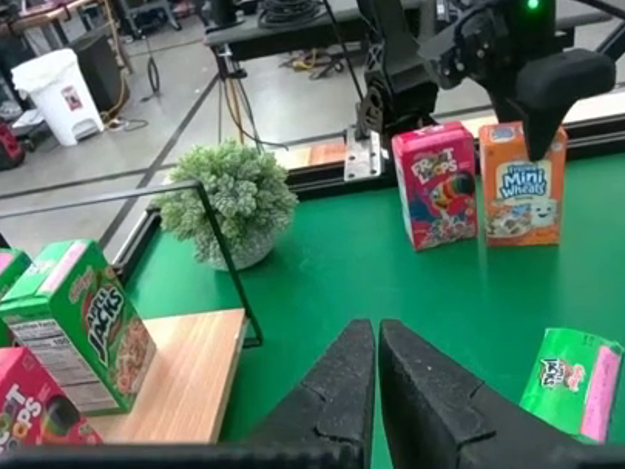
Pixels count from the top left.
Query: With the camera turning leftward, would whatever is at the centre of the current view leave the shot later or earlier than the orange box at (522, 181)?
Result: later
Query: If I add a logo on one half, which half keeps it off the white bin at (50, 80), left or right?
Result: right
